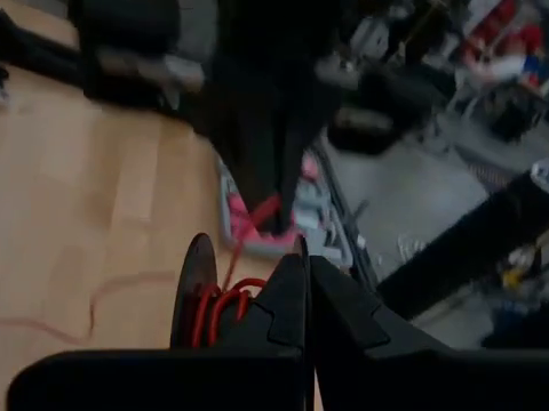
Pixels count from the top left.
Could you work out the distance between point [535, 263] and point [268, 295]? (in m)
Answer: 2.78
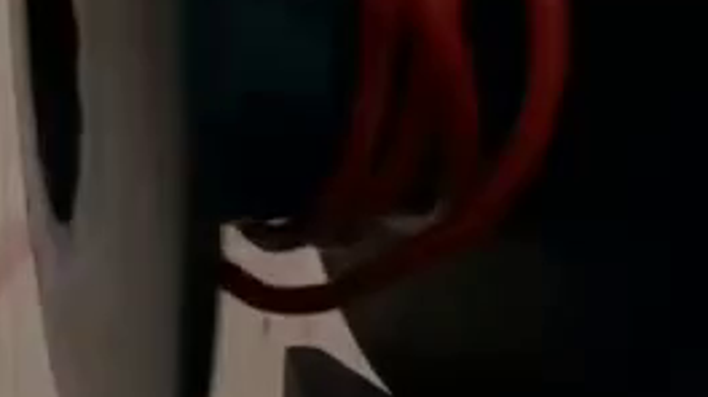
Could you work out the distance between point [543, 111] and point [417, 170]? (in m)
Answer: 0.01
